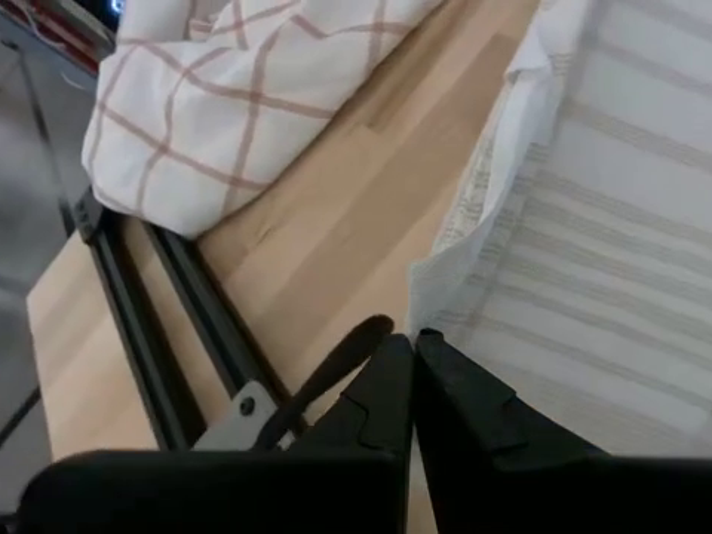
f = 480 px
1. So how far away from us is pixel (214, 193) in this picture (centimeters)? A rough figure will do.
32
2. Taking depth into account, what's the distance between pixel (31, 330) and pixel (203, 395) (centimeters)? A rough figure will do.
26
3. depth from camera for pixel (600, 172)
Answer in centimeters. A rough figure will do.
18
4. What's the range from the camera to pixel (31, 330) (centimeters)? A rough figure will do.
44
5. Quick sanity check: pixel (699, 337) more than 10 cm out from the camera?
Yes
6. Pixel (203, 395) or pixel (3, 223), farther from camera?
pixel (3, 223)
